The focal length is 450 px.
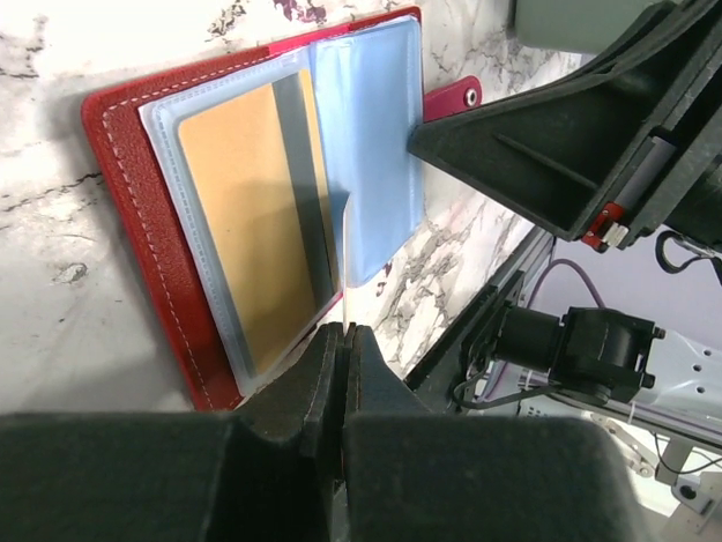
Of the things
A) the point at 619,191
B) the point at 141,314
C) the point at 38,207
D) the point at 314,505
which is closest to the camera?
the point at 314,505

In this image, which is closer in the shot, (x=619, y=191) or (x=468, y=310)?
(x=619, y=191)

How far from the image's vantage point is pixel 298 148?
145 millimetres

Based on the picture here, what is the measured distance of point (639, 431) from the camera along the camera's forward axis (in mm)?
799

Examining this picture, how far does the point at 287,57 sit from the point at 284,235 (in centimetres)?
5.4

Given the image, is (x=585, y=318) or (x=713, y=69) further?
(x=585, y=318)

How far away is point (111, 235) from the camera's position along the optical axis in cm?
10.7

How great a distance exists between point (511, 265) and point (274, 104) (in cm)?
43.5

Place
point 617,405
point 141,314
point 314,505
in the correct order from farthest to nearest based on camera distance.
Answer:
point 617,405, point 141,314, point 314,505

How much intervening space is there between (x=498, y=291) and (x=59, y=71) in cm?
44.9

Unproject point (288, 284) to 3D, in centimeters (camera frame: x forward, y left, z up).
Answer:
(15.9, 2.5, -0.5)

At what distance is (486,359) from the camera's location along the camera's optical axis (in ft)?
1.489

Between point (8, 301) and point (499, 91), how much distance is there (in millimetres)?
327

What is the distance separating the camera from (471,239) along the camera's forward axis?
36.4 centimetres

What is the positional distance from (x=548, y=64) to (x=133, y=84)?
44.3 cm

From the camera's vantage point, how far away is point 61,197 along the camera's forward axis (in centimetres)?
9.6

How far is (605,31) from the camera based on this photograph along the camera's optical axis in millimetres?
279

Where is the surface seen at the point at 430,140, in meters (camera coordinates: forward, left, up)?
(0.198, -0.030, 0.057)

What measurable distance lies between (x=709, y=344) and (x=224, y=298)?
77.4 cm

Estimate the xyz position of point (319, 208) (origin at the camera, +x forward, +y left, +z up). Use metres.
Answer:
(0.165, 0.015, 0.023)

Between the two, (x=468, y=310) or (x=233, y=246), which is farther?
(x=468, y=310)

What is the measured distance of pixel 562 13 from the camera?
289 millimetres

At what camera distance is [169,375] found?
13.1 centimetres
